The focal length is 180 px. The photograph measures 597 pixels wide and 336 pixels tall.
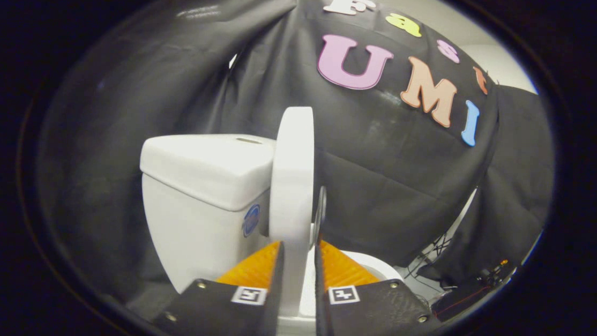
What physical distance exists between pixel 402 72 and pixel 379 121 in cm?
31.7

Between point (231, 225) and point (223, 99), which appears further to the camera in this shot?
point (223, 99)

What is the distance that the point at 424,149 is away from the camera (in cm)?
65.4

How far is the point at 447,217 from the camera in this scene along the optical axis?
0.71 m

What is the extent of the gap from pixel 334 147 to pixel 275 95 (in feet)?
1.10

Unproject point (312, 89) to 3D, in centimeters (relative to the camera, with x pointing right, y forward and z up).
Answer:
(5.3, 64.4, 36.6)

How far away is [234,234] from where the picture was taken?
0.418 feet

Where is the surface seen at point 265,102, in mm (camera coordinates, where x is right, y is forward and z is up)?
(-133, 653, 301)

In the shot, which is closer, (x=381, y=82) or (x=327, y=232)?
(x=381, y=82)

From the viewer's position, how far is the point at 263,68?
58.8 cm

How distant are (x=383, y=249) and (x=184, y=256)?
36.34 inches

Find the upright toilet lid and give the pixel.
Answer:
[292, 169]

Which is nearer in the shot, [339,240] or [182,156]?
[182,156]

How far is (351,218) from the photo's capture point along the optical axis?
72.7 centimetres

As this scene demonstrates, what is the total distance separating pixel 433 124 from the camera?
62.6cm

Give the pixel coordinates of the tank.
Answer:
[196, 190]

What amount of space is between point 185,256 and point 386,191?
0.76 metres

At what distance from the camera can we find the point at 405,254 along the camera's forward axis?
767 millimetres

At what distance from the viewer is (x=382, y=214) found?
71.2 centimetres
